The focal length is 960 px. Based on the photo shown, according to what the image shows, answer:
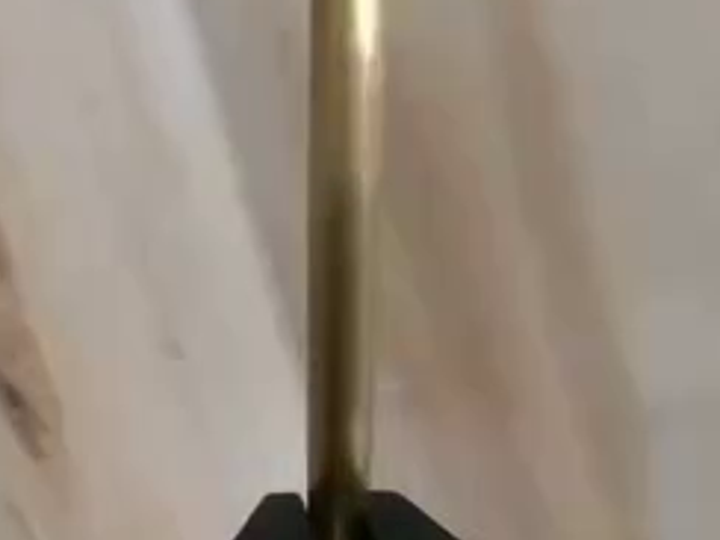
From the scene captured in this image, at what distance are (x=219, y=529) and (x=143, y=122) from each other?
7.5cm

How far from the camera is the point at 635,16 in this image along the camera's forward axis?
16.1 centimetres

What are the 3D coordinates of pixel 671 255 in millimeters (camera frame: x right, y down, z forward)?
(50, -2, 165)

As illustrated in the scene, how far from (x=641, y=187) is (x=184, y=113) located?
7.6 cm

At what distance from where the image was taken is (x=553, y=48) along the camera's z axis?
0.16 meters

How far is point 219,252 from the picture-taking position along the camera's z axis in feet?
0.55

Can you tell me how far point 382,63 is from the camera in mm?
162

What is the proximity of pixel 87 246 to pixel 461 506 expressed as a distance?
8.1cm

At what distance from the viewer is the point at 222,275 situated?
167 millimetres

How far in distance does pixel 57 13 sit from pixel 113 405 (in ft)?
0.23

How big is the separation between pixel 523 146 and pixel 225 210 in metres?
0.05

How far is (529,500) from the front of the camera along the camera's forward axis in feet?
0.56

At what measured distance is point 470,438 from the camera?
17.0cm

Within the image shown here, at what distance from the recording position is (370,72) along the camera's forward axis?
163 mm

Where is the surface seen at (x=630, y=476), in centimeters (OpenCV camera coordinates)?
(4.6, 3.6, 16.9)

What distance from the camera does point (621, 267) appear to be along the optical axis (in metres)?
0.17

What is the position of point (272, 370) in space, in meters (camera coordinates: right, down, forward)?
(-0.016, 0.018, 0.169)

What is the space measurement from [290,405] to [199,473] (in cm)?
2.1
